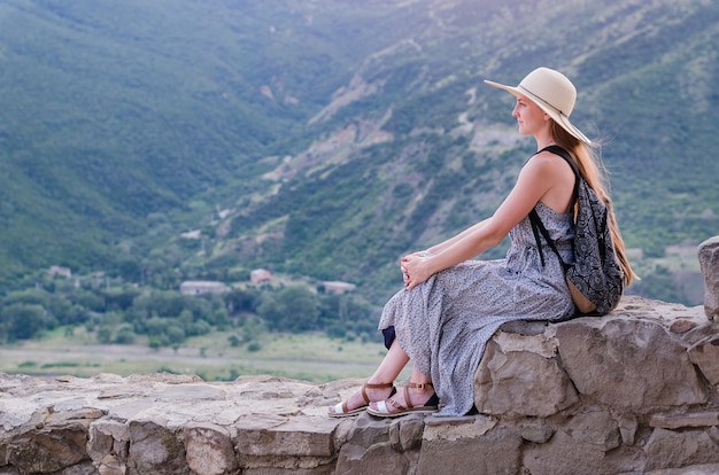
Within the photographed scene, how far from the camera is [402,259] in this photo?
138 inches

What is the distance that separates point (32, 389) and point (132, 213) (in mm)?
41456

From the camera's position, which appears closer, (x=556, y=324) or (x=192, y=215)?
(x=556, y=324)

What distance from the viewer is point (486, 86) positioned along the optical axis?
38656mm

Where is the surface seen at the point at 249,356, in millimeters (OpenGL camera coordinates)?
(-3351, -3632, -27781)

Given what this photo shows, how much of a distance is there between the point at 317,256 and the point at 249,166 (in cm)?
1669

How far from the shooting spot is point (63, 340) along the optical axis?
3019 centimetres

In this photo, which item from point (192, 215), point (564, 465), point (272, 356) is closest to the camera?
point (564, 465)

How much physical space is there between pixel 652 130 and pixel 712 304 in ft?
103

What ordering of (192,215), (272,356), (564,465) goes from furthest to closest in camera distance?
(192,215), (272,356), (564,465)

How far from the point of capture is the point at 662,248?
83.3ft

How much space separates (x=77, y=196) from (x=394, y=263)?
742 inches

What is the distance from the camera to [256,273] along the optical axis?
116ft

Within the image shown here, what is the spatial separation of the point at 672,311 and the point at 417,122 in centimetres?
3876

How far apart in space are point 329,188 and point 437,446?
38.0 metres

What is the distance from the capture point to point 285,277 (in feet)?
116

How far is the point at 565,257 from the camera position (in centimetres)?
339

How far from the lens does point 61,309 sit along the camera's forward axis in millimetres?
33594

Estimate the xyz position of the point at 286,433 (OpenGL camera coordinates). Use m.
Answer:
(-0.29, -0.78, -3.60)

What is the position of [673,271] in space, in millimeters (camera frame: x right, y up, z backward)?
(8016, -865, -23203)

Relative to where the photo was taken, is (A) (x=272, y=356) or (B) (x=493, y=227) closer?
(B) (x=493, y=227)

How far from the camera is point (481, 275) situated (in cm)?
345
